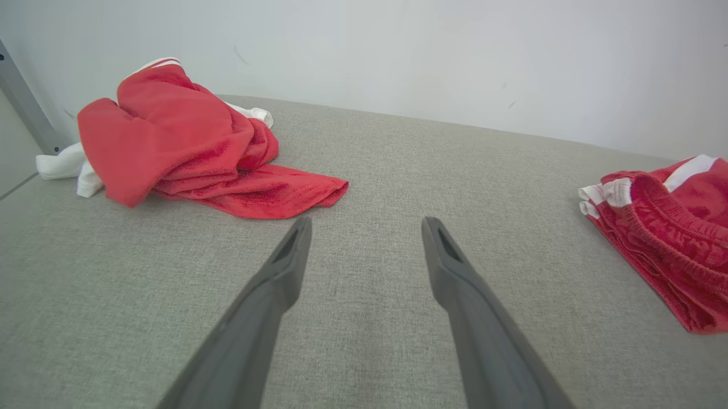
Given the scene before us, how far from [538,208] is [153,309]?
322mm

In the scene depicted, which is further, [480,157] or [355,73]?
[355,73]

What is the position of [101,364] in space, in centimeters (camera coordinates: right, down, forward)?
(-14.4, 9.4, 14.6)

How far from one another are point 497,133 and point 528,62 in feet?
0.76

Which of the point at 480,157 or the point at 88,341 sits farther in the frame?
the point at 480,157

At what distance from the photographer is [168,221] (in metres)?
0.21

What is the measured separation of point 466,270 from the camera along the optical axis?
7.9 cm

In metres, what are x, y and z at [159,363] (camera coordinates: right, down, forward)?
(-0.112, 0.093, 0.150)

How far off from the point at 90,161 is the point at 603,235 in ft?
1.41

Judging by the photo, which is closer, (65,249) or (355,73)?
(65,249)

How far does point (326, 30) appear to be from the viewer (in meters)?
0.51

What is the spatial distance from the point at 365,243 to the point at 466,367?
14.9cm

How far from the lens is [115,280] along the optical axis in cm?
17.7

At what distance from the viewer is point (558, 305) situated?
7.67 inches

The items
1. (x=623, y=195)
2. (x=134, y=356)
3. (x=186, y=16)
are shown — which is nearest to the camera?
(x=134, y=356)

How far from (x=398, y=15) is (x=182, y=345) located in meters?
0.56

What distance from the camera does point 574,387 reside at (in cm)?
16.2

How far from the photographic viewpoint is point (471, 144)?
36.7 cm

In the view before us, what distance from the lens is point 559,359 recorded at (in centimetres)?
17.1

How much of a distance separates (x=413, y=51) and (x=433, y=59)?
4.2 cm

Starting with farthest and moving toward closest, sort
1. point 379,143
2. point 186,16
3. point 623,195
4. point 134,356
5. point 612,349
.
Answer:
point 186,16, point 379,143, point 623,195, point 612,349, point 134,356

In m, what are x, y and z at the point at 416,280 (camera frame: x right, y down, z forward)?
(0.039, 0.060, 0.196)

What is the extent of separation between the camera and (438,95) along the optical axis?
579 mm
